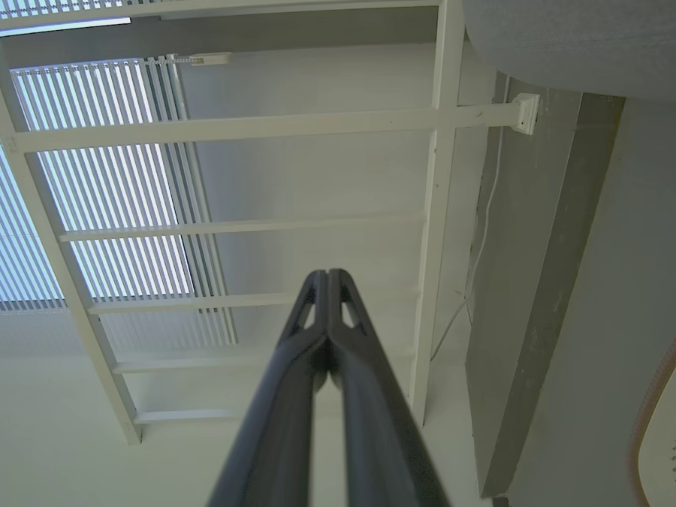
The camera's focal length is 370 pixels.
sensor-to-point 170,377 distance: 1078 millimetres
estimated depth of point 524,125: 632 millimetres
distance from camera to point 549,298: 718 millimetres
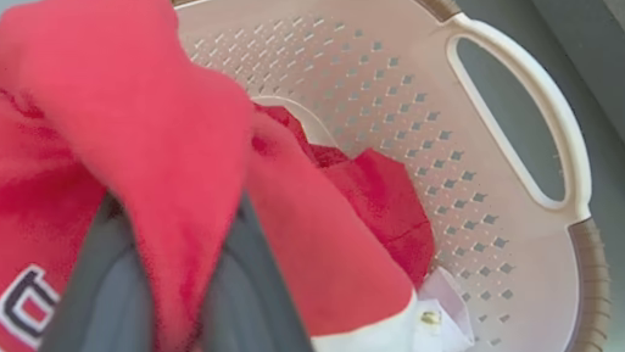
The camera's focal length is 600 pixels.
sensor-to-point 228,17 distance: 297 millimetres
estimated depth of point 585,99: 537 millimetres
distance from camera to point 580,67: 482 millimetres
